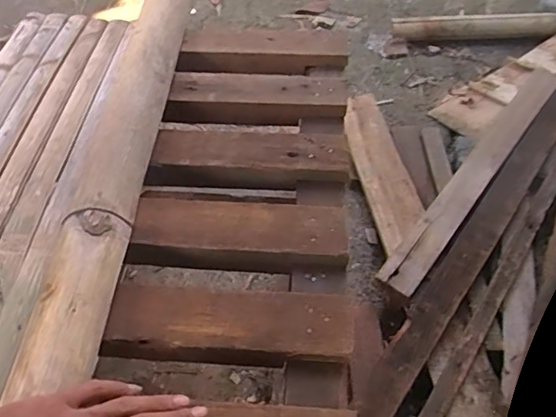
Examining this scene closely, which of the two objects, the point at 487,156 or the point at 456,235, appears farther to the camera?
the point at 487,156

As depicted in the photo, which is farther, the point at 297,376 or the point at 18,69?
the point at 18,69

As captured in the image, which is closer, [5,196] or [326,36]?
[5,196]

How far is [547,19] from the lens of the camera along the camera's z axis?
4.896 feet

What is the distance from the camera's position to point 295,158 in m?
0.586

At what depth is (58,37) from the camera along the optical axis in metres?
0.723

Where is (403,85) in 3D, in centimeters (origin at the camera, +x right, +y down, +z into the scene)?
(33.5, -32.8, 140.2)

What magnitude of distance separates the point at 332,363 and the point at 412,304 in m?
0.455

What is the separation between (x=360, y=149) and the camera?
1.150m

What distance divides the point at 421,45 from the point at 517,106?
38.8 centimetres

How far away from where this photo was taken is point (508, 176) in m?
1.043

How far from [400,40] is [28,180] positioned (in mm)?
1206

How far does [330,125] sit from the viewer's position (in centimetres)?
64.1

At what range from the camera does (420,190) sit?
1112 millimetres

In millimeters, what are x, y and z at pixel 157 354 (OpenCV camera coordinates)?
(-107, 130, 467)

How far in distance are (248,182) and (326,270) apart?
0.146 metres

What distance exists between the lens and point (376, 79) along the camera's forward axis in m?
1.421

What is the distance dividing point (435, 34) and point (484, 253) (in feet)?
2.709

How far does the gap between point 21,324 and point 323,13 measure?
1.380m

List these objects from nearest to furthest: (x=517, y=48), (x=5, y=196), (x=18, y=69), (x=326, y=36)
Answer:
(x=5, y=196), (x=18, y=69), (x=326, y=36), (x=517, y=48)

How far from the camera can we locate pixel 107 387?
406 millimetres

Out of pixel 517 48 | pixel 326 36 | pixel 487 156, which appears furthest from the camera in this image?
pixel 517 48

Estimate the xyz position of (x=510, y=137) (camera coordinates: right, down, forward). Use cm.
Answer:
(50.4, -15.3, 112.7)
